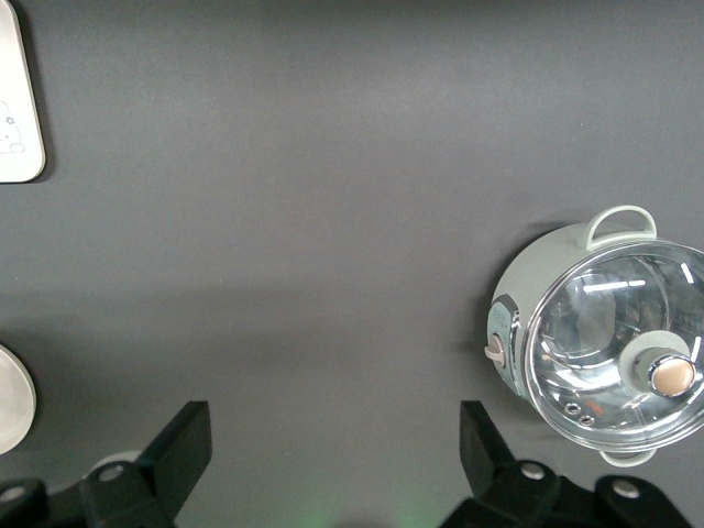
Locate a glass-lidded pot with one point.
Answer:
(601, 331)

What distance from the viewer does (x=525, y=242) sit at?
55.5 centimetres

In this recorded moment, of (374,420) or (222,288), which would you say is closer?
(222,288)

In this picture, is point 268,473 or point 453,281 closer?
point 453,281

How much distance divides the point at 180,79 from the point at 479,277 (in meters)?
0.451

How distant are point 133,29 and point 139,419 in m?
0.524

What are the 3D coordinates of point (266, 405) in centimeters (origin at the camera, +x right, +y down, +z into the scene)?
(-12.7, 20.2, 61.3)

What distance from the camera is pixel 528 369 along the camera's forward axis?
459 millimetres

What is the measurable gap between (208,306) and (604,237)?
0.493 meters

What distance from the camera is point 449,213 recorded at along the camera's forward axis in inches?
21.56

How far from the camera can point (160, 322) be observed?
0.586m

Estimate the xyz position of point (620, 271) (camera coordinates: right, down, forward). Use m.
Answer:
(0.323, 0.007, 0.512)

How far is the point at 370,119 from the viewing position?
1.712 feet

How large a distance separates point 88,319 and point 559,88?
2.250 ft

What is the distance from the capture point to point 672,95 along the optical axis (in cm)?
51.2

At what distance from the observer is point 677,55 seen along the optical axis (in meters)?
0.502

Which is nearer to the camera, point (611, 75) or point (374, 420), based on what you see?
point (611, 75)

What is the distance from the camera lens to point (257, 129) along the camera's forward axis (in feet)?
1.724
